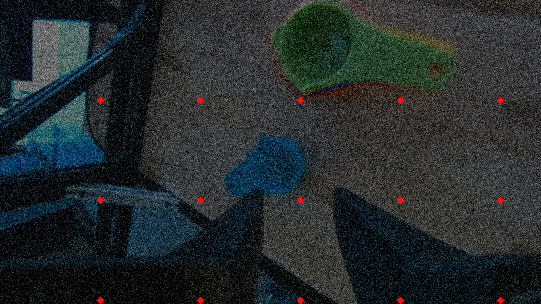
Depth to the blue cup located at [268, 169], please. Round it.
It's roughly 0.31 m from the lens.
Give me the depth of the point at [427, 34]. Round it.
About 0.24 m from the camera.
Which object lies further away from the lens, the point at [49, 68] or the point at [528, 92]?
That would be the point at [49, 68].
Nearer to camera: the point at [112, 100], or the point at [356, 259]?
Closer: the point at [356, 259]
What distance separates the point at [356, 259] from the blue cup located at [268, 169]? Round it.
They're about 0.23 m apart.
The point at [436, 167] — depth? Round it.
0.25 m or so.
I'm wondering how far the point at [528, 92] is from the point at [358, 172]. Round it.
That's roughly 0.15 m.
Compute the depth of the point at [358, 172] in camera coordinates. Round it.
Close to 0.28 m.
